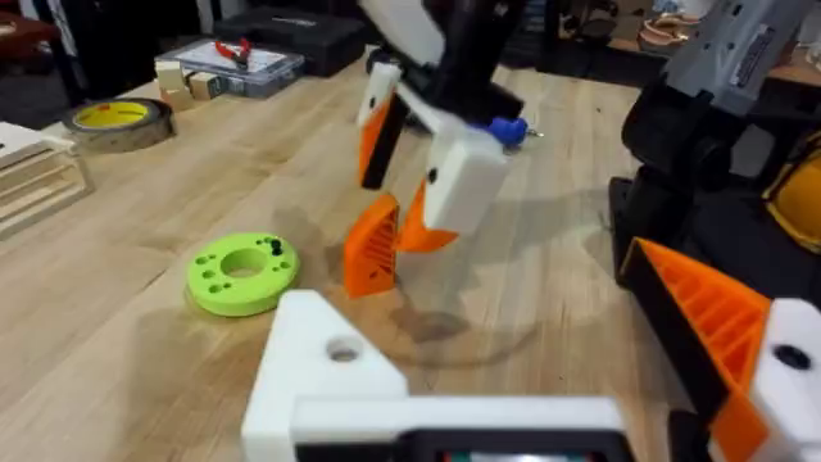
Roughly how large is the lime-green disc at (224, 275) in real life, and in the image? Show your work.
Physical span ≈ 8.4 cm
Opposite edges: (187, 275), (295, 275)
Span in the image = 295 - 187 = 108 px
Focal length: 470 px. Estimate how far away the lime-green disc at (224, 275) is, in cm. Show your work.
Depth = focal length × physical span / span in the image = 470 × 8.4 / 108 = 36.6 cm
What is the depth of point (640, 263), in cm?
19.3
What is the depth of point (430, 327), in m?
0.37
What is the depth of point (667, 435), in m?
0.31
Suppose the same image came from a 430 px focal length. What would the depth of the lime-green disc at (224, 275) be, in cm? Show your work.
Depth = focal length × physical span / span in the image = 430 × 8.4 / 108 = 33.4 cm
